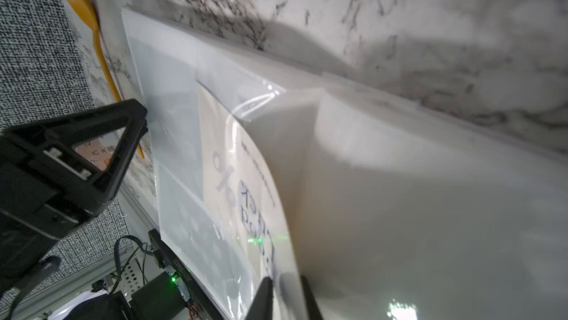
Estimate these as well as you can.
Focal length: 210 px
1. For this image, determine the depth of the yellow spoon @ column 80, row 4.
206 mm.
2. left or right for the yellow spoon @ column 80, row 4
Left.
3. In the wrist-mounted camera's picture, how far above or below the tool's aim does the yellow spoon @ column 80, row 4 appear?
133 mm up.
